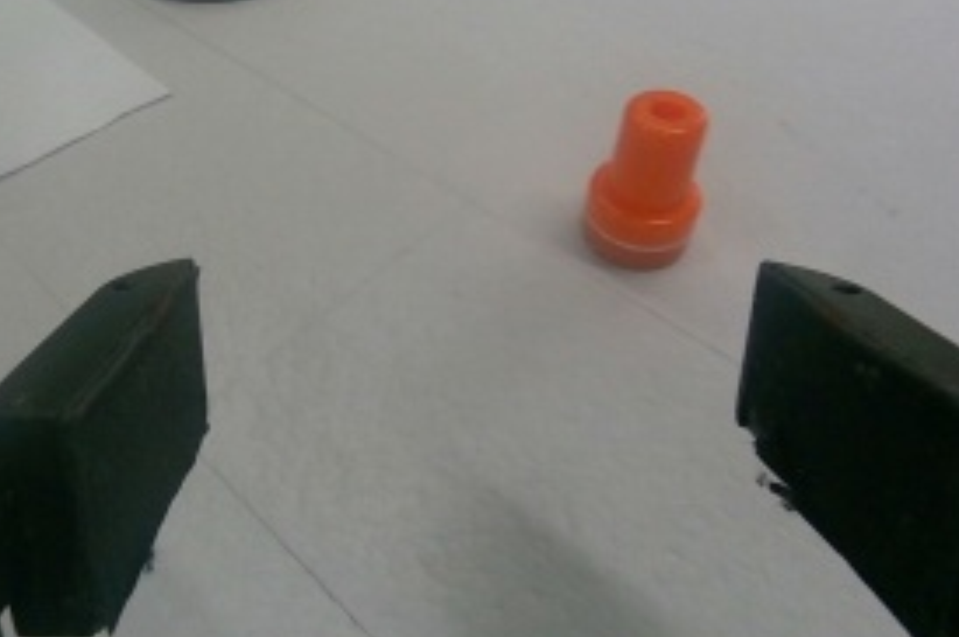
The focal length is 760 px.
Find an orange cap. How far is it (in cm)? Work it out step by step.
Pixel: (645, 201)
Opposite edges: (622, 265), (678, 96)
Size in pixels = √((678 - 622)² + (265 - 96)²) = 178 px
True size ≈ 4.1 cm
Distance from the camera = focal length · true size / size in pixels = 760 · 4.1 / 178 = 17.5 cm
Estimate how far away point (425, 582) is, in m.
0.135
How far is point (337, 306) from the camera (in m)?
0.178
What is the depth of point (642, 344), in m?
0.169
